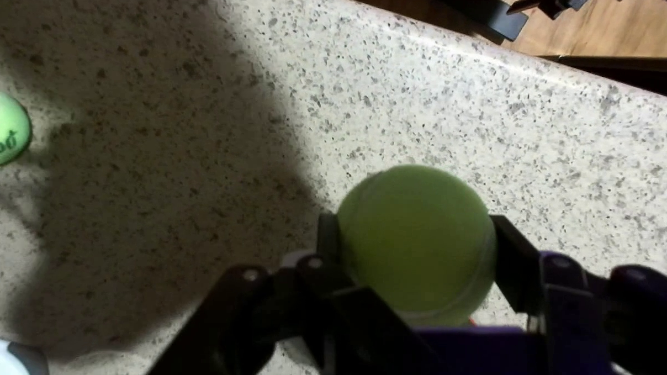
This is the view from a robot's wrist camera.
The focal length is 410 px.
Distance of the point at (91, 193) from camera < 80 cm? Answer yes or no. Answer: Yes.
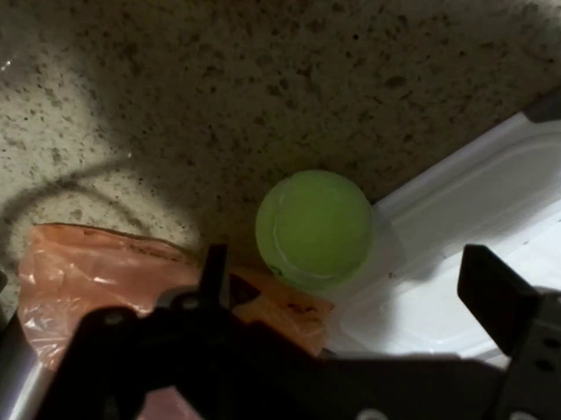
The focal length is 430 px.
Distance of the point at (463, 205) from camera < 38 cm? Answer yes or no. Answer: Yes.
